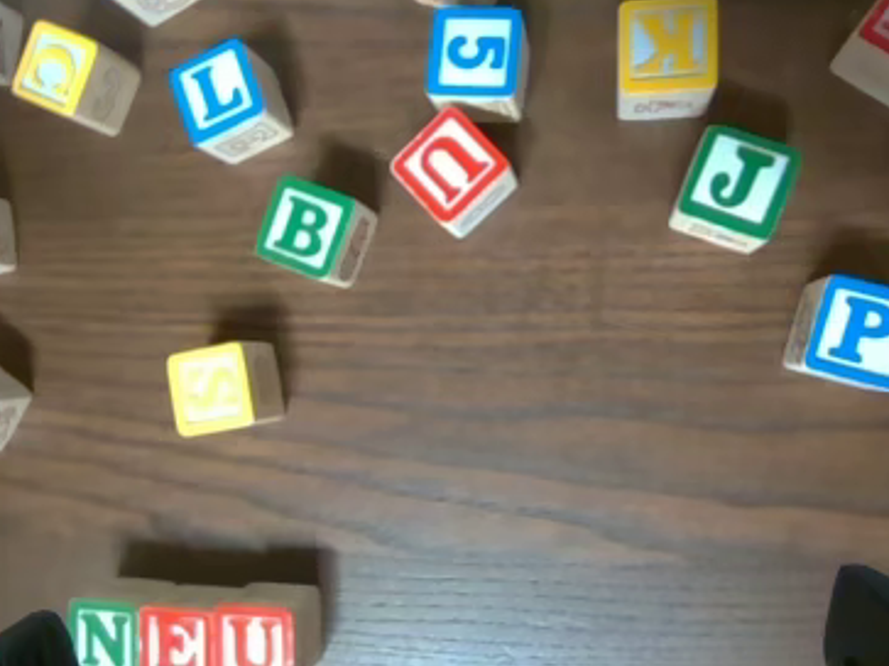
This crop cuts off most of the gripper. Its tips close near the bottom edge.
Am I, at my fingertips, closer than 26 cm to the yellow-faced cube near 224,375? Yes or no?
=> yes
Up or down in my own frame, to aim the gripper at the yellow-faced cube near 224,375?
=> Go down.
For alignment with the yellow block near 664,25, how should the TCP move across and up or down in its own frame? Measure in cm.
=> You'd move 7.4 cm to the right and 6.6 cm up.
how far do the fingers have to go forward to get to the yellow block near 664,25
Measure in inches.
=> About 7.9 in along the axis.
